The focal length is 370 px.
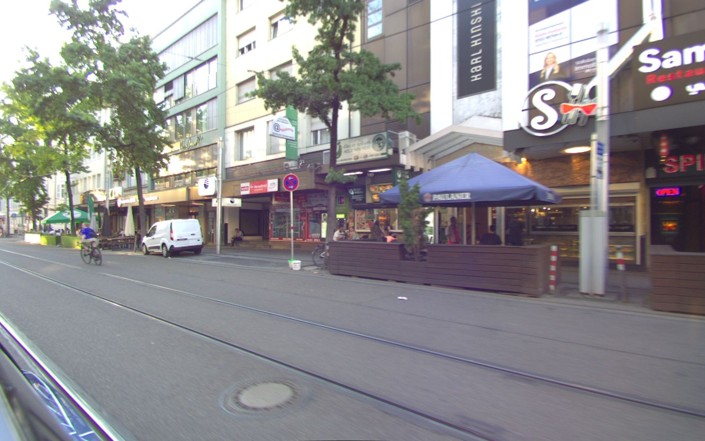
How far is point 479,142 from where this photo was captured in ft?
43.7

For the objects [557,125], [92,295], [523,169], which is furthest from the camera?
[523,169]

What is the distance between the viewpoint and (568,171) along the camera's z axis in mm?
11093

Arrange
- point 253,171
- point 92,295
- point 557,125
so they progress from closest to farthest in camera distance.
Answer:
1. point 92,295
2. point 557,125
3. point 253,171

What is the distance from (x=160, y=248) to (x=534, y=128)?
56.5 ft

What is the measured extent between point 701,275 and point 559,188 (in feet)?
19.5

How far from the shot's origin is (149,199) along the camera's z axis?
25.7m

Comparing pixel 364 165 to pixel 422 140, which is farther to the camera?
pixel 364 165

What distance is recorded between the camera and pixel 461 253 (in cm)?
867

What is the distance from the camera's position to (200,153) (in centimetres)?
2617

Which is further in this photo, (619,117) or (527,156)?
(527,156)

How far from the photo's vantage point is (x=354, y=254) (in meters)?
10.4

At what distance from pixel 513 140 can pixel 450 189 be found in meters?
2.98

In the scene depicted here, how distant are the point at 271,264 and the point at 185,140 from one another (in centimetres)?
1725

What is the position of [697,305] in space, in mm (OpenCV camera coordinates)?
(5682, 1367, 5941)

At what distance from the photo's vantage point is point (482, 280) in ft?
26.7

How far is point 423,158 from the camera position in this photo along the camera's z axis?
14014 mm

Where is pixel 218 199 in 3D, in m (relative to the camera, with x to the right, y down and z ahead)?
(-6.60, -0.97, 18.81)

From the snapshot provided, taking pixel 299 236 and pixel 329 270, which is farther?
pixel 299 236

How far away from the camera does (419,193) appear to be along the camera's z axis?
8.95 m

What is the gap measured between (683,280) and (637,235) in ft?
17.2

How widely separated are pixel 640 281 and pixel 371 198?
9.83 m

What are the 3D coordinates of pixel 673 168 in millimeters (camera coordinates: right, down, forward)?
(8942, -1345, 10046)
